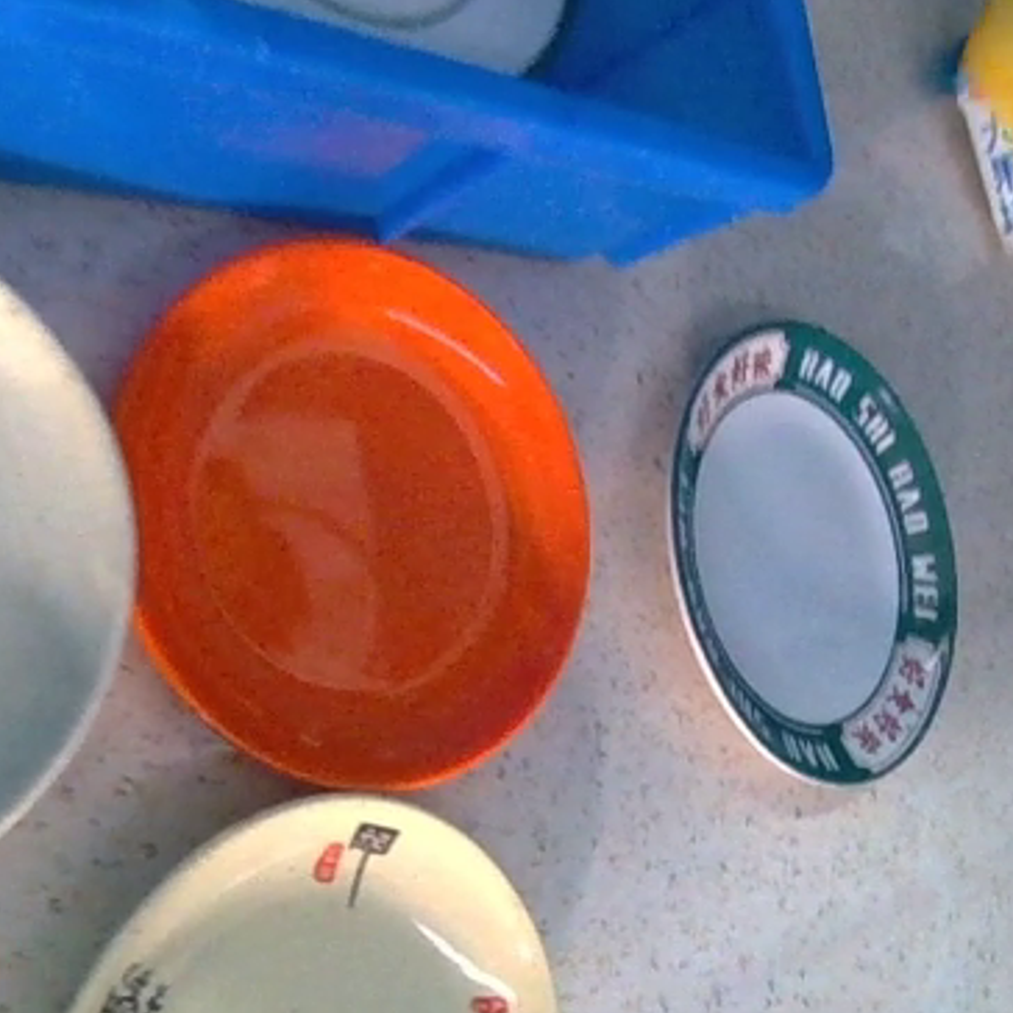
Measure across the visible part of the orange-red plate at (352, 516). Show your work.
Actual size ≈ 14.9 cm
Opposite edges: (324, 241), (392, 791)
Size in the image = √((392 − 324)² + (791 − 241)²) = 554 px
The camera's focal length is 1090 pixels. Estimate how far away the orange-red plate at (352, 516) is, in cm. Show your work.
Depth = focal length × actual size ÷ size in the image = 1090 × 14.9 ÷ 554 = 29.3 cm
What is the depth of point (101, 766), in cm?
25.7
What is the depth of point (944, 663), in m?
0.458
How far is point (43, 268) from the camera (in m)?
0.267
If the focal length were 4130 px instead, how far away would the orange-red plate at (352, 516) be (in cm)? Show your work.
Depth = focal length × actual size ÷ size in the image = 4130 × 14.9 ÷ 554 = 111.1 cm
